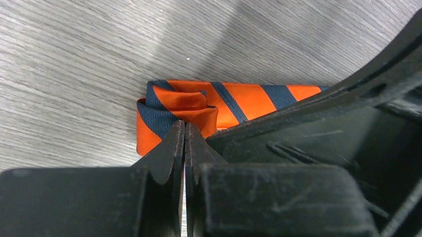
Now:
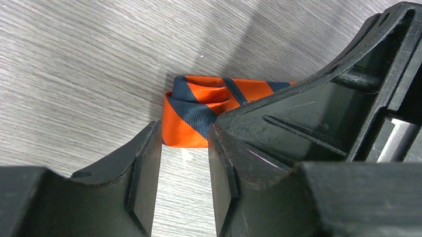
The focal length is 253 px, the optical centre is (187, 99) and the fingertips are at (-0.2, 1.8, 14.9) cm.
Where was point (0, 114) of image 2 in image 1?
out of view
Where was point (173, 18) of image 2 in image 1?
[154, 17]
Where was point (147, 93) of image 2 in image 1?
[127, 100]
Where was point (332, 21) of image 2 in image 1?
[337, 16]
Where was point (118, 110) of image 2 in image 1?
[96, 120]
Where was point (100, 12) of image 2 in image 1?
[70, 12]
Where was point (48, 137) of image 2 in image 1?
[19, 150]
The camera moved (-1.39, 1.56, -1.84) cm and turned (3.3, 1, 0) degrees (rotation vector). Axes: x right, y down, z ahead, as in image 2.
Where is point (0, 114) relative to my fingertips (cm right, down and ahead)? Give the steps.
Match in image 1: out of view, so can't triangulate
Depth: about 16.3 cm
Right of the camera: about -12.2 cm
Down from the camera: about 0.9 cm
From the fingertips = (right, down, depth) - fingertips = (-12.2, 0.9, 16.3) - (-0.2, 1.8, 14.9) = (-12.0, -0.9, 1.4) cm
Between the fingers? no
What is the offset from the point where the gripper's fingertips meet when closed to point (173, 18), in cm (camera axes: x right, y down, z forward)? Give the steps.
Match in image 1: (154, 17)
Lens distortion: small
With the camera's turn undone = (154, 17) rotated by (-3.3, -1, 0) degrees = (150, 33)
Disparity in x = 150 - 173 = -23 px
Pixels from centre = 150 - 187 = -37 px
Depth = (focal length * move right - pixels from centre * move ahead) / disparity = (253 * (-1.39) - (-37) * (-1.84)) / (-23) = (-351.67 - 68.08) / (-23) = -419.75 / (-23) = 18.2 cm
Right of the camera = (x - centre x) * depth / focal length = (173 - 187) * 18.2 / 253 = -1.0 cm
Down from the camera = (y - centre y) * depth / focal length = (18 - 99) * 18.2 / 253 = -5.8 cm
From the fingertips = (right, down, depth) - fingertips = (-1.0, -5.8, 18.2) - (-0.2, 1.8, 14.9) = (-0.8, -7.6, 3.3) cm
Between the fingers? no
